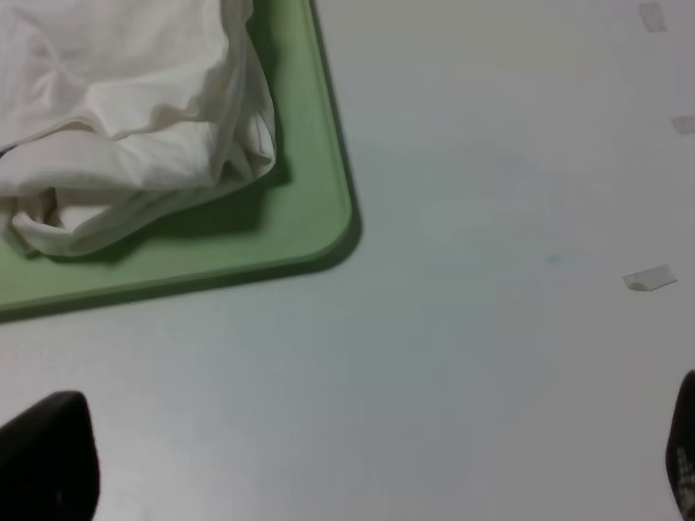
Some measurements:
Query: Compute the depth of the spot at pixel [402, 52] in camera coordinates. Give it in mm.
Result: Close to 495 millimeters.
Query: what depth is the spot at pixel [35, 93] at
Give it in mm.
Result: I'd estimate 410 millimeters.
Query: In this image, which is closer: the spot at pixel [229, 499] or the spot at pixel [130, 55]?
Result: Pretty sure it's the spot at pixel [229, 499].
